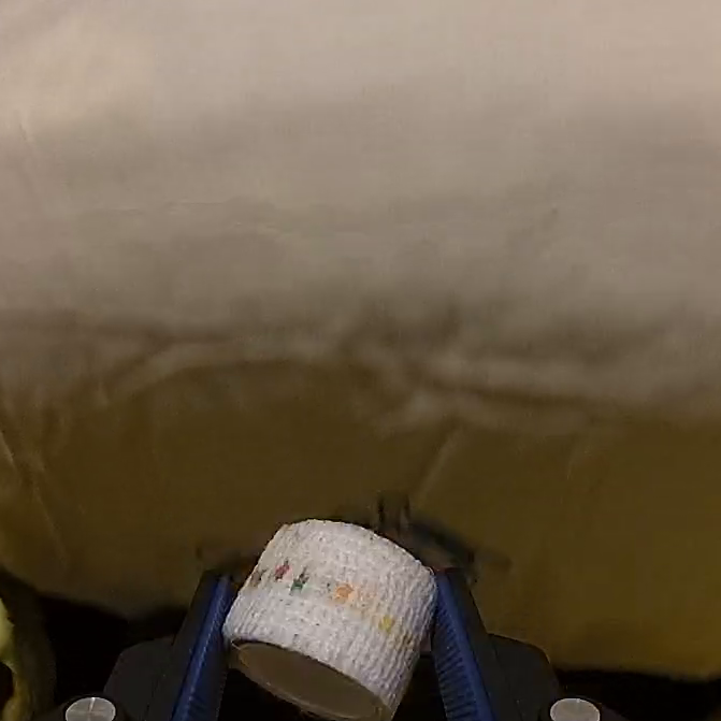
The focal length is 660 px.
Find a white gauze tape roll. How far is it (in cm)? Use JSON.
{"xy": [327, 631], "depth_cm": 10.3}
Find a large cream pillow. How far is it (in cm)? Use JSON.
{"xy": [381, 259], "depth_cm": 13.0}
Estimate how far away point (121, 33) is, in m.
0.169
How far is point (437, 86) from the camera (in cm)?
12.4
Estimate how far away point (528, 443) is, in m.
0.143
